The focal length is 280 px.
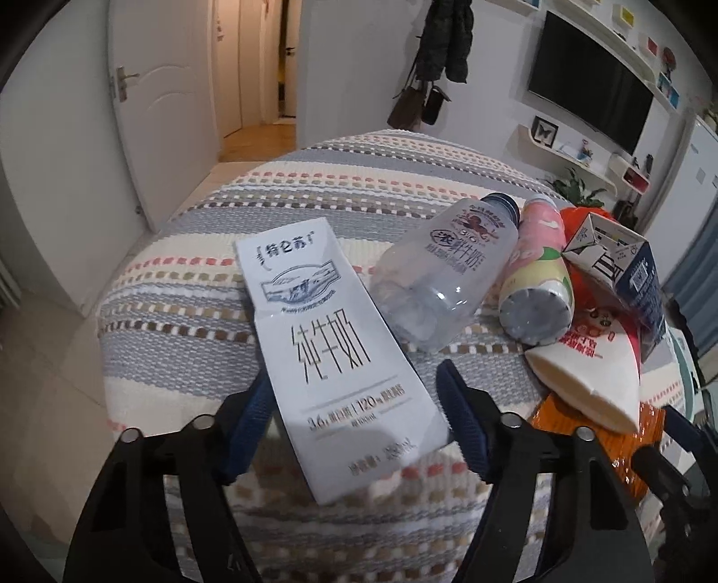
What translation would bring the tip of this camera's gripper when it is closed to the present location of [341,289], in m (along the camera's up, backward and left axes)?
(0.038, -0.006, 0.009)

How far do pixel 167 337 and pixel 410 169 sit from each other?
0.980 feet

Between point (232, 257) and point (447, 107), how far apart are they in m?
1.68

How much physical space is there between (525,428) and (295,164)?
31.1 cm

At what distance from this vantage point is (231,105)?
2.19 metres

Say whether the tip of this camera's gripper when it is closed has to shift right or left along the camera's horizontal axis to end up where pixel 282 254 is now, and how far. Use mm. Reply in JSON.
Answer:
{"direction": "left", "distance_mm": 41}

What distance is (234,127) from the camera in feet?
7.89

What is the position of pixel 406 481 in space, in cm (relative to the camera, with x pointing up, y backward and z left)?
(-9.2, -11.4, -2.4)

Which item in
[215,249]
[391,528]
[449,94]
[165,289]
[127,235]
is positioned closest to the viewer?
[391,528]

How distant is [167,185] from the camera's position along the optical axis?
1295 millimetres

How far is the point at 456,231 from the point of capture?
0.514ft

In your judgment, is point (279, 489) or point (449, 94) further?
point (449, 94)

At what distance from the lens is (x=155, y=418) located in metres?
0.11

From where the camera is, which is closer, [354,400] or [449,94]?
[354,400]

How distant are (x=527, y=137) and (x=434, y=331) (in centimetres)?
191.4

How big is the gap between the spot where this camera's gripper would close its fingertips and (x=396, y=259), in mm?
61

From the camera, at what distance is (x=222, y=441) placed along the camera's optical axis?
2.64 inches

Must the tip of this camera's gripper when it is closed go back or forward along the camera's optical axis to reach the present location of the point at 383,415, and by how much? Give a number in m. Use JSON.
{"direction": "back", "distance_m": 0.026}

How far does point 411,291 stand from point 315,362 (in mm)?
55

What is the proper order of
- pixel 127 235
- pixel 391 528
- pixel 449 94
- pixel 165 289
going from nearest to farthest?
pixel 391 528 → pixel 165 289 → pixel 127 235 → pixel 449 94

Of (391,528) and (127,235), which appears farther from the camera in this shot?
(127,235)

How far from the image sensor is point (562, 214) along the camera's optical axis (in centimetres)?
23.2

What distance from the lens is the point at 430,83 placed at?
102.6 cm

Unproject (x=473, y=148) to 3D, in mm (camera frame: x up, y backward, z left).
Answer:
(950, -1477, -734)

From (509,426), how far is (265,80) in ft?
11.32

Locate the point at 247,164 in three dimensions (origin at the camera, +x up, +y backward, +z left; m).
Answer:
(1.031, -1.853, 0.874)

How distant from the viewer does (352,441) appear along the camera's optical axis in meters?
0.10
